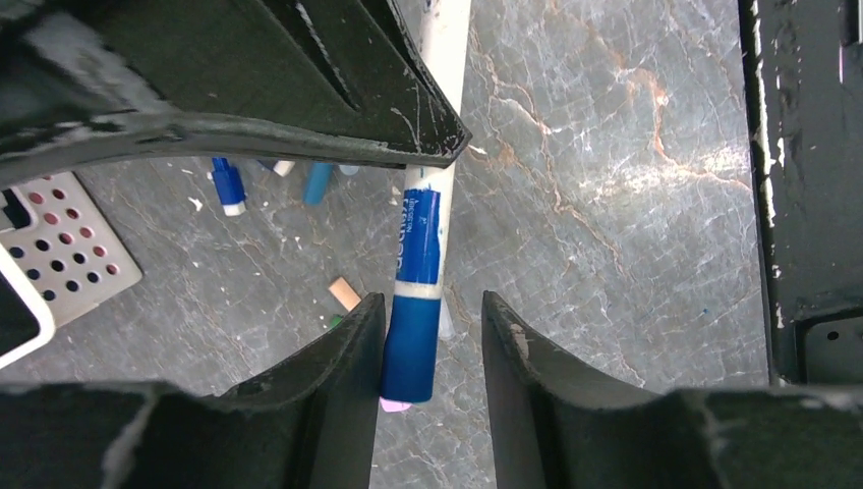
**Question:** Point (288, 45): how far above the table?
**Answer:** 179 mm

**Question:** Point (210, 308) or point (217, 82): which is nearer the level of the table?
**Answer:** Point (210, 308)

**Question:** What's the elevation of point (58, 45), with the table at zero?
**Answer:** 215 mm

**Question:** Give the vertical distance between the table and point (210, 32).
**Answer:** 192 mm

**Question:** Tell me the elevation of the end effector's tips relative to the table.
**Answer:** 141 mm

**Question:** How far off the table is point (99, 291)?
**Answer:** 42 mm

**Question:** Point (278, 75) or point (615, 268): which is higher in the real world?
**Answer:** Point (278, 75)

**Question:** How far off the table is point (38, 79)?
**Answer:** 218 mm

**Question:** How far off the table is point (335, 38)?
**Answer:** 168 mm

